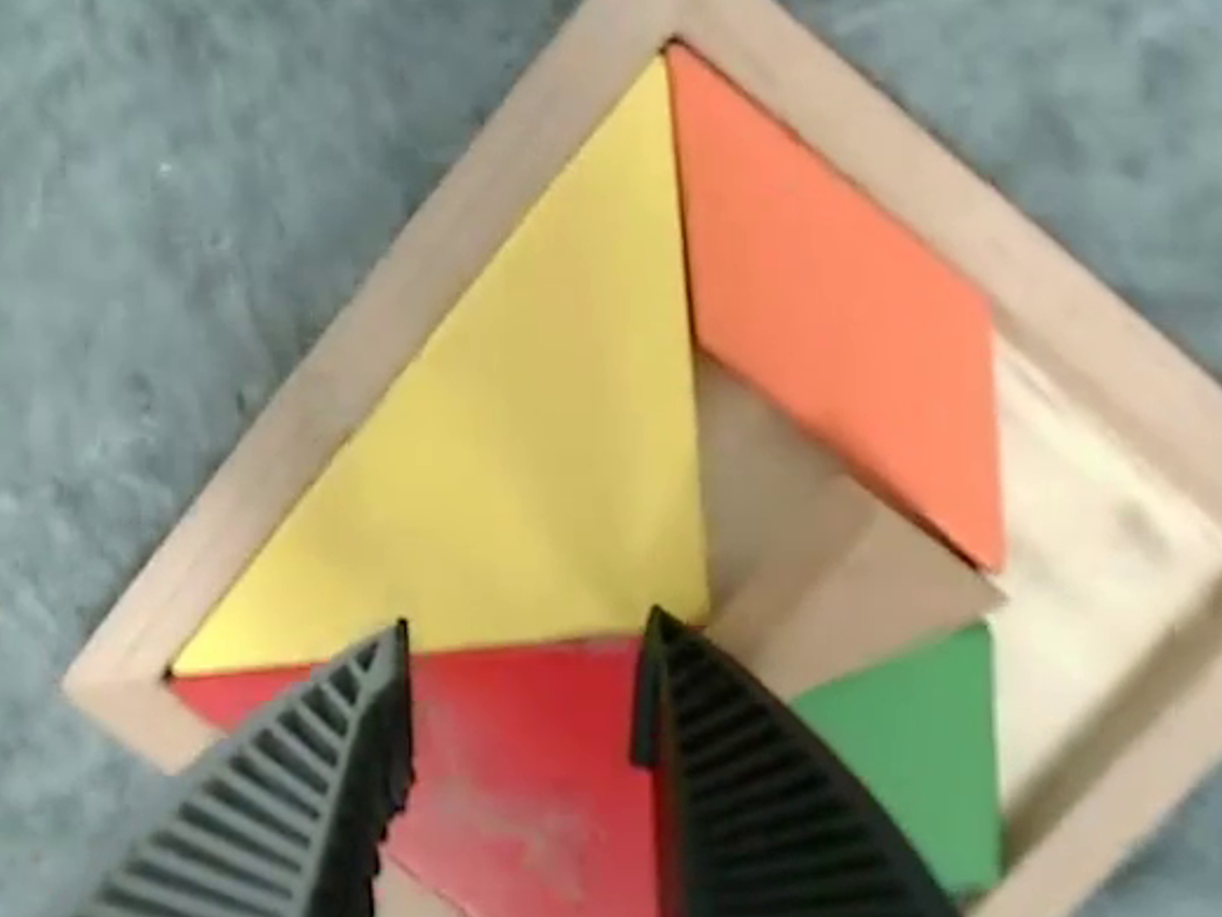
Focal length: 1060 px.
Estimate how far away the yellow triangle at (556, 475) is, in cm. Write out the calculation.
True size ~ 4.6 cm
Endpoints: (412, 361), (706, 595)
Apparent size = sqrt((706 - 412)**2 + (595 - 361)**2) = 376 px
Distance = focal length * true size / apparent size = 1060 * 4.6 / 376 = 13.0 cm
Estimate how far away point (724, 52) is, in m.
0.119
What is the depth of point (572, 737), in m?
0.135
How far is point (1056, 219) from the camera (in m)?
0.122
